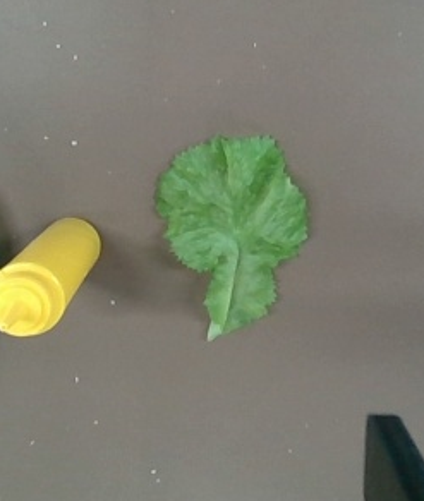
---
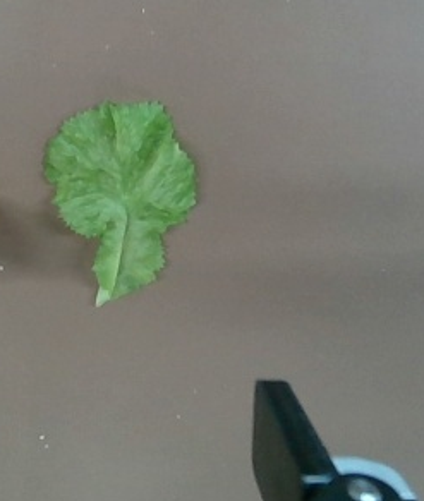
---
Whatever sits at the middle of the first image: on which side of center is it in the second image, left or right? left
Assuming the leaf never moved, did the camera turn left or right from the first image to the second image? right
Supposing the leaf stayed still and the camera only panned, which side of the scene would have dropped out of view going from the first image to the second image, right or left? left
